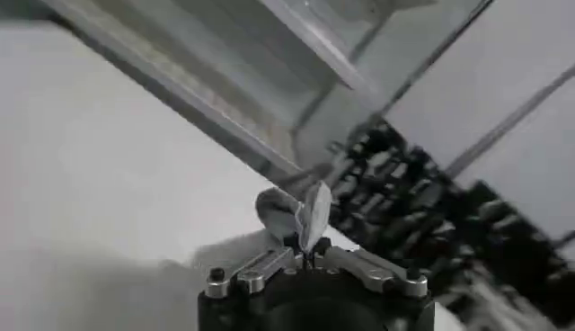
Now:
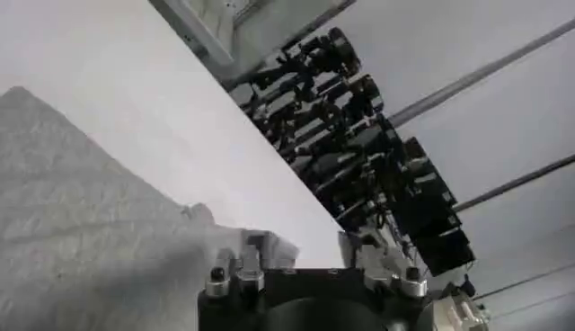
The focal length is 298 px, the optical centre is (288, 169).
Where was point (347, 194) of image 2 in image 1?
[425, 256]
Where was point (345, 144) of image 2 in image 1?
[409, 206]
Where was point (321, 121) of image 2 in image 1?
[381, 195]
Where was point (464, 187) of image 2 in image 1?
[558, 218]
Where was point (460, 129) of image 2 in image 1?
[528, 162]
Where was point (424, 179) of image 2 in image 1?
[503, 222]
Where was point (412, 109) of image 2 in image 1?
[468, 155]
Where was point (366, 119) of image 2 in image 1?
[425, 179]
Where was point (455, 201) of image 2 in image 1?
[549, 240]
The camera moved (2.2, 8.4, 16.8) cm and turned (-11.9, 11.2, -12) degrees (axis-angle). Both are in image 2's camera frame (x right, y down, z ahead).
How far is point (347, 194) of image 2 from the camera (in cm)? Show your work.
Match in image 1: (425, 256)
Lens distortion: small
With the camera's turn undone = (425, 256) rotated by (11.9, -11.2, 12) degrees = (343, 207)
Disparity in y = 207 - 194 = 13 px
Pixels from centre = 207 - 169 = 38 px
Depth = (focal length * move down - pixels from centre * move ahead) / disparity = (298 * 8.4 - 38 * 16.8) / 13 = (2503.2 - 638.4) / 13 = 1864.8 / 13 = 143.4 cm
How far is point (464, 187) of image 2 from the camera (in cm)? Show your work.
Match in image 1: (558, 218)
Lens distortion: small
With the camera's turn undone = (558, 218) rotated by (11.9, -11.2, 12) degrees = (455, 195)
Disparity in x = 455 - 464 = -9 px, too small to triangulate
Estimated depth ≈ 249.1 cm
